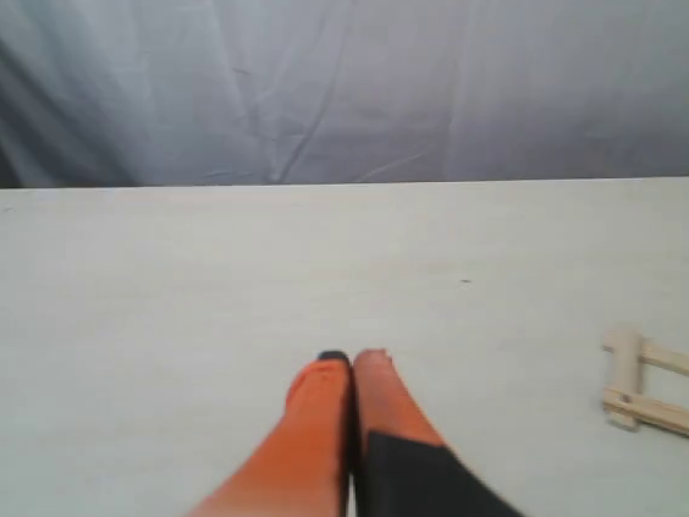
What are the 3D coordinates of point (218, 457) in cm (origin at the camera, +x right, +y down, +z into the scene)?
(-8.3, 13.1, 40.4)

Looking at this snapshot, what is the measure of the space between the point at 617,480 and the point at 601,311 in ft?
0.619

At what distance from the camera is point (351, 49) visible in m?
0.756

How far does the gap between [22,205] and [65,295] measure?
6.37 inches

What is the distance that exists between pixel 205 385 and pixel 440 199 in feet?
1.239

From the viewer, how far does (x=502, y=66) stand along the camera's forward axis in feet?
2.651

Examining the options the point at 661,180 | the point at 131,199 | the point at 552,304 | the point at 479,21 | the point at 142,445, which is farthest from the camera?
the point at 661,180

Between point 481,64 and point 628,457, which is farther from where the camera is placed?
point 481,64

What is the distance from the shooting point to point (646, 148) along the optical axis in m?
0.935

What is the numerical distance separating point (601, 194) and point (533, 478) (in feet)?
1.536

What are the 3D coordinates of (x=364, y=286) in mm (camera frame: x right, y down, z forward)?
(19, 26, 564)

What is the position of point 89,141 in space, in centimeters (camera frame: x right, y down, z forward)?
(-35.2, -16.2, 83.2)

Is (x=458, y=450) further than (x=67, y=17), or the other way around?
(x=67, y=17)

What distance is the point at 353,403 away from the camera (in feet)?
0.322

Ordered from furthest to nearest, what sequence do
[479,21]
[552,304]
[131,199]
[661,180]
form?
[661,180]
[479,21]
[131,199]
[552,304]

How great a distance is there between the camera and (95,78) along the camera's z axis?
2.460 ft

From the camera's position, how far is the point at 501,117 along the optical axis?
0.856 m

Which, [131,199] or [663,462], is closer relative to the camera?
[663,462]

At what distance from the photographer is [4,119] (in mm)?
852

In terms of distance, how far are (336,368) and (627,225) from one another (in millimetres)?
691

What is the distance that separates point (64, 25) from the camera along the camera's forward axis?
70.8 cm

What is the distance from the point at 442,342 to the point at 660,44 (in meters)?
0.601

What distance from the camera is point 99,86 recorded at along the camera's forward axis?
2.483 ft
